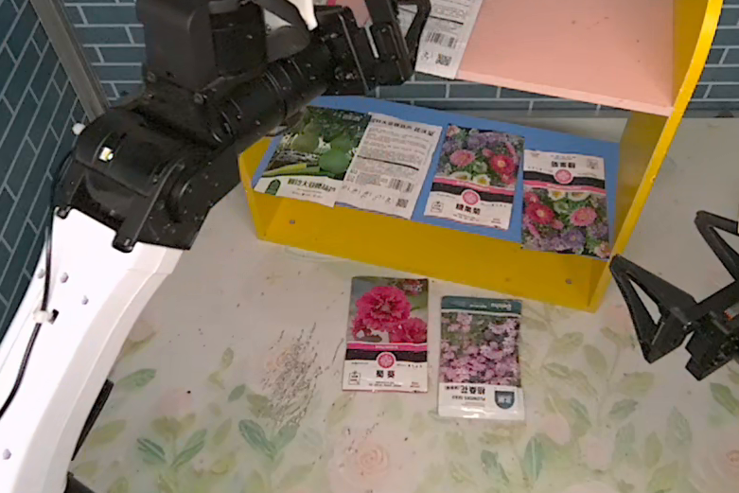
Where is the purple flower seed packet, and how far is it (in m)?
(480, 338), 0.953 m
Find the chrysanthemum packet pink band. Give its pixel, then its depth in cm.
(476, 173), 96.3 cm
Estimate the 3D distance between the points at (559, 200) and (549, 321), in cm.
17.8
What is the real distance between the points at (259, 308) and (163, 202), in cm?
63.2
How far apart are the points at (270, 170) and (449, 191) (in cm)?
25.1
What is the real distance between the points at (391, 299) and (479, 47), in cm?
42.0
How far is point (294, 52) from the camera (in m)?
0.471
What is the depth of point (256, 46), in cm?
42.5
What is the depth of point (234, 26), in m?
0.400
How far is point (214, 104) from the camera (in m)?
0.416
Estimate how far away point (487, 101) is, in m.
1.270
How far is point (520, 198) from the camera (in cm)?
93.3
